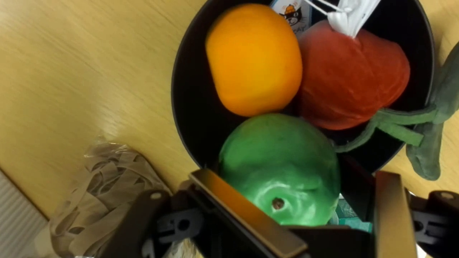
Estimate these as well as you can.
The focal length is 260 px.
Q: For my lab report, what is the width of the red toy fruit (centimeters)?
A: 6.5 centimetres.
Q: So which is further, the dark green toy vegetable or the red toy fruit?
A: The dark green toy vegetable.
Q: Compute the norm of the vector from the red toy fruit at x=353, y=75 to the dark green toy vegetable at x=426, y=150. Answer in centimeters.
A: 8.8 centimetres.
